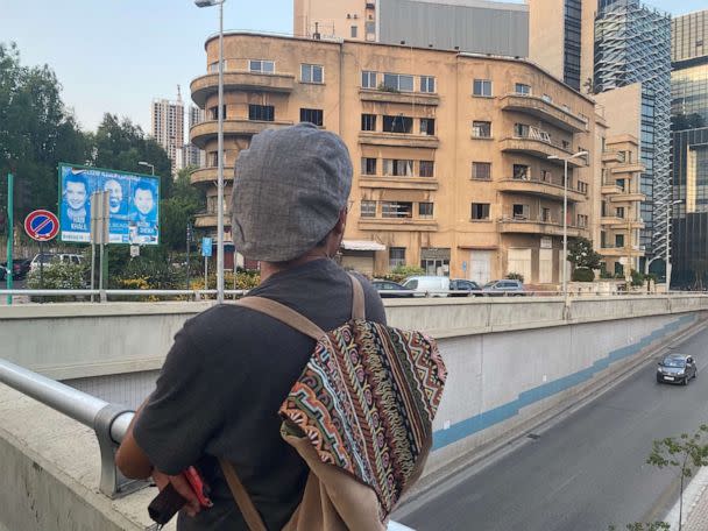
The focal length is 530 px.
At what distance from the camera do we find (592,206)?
5641 cm

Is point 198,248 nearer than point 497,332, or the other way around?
point 497,332

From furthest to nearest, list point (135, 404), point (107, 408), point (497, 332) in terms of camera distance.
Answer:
1. point (497, 332)
2. point (135, 404)
3. point (107, 408)

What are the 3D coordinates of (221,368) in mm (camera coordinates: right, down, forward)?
(-265, 207, 1068)

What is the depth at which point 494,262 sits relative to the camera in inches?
1656

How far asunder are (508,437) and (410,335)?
22.5m

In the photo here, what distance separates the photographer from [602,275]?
51.4 meters

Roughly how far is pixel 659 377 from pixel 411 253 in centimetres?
1835

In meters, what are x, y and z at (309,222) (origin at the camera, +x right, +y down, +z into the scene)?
(-0.10, -0.10, 1.20)

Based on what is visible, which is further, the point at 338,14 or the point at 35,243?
the point at 338,14

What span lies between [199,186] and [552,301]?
90.6ft

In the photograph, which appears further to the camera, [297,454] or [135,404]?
[135,404]

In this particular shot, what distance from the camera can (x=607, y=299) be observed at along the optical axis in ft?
100

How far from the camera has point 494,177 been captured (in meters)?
42.2

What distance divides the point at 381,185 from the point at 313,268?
39.0 meters

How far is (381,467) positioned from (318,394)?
254mm

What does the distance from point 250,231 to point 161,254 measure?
28.3 meters

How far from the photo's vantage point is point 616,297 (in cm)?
3194

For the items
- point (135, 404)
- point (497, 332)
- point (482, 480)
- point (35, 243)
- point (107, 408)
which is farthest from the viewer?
point (35, 243)

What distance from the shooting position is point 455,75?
4216cm

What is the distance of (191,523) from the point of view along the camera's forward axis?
4.11 ft

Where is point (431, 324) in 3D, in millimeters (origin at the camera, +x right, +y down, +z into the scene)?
(2512, 1908, 17266)

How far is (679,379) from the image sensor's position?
91.3 ft
